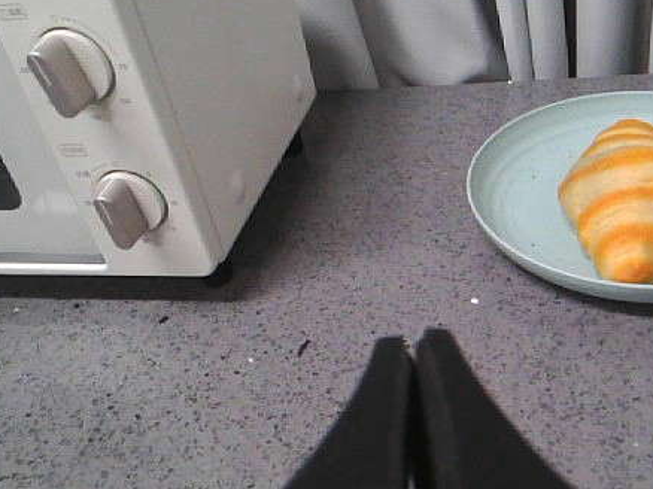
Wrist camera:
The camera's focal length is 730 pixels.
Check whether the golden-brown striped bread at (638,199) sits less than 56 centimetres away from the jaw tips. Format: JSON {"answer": true}
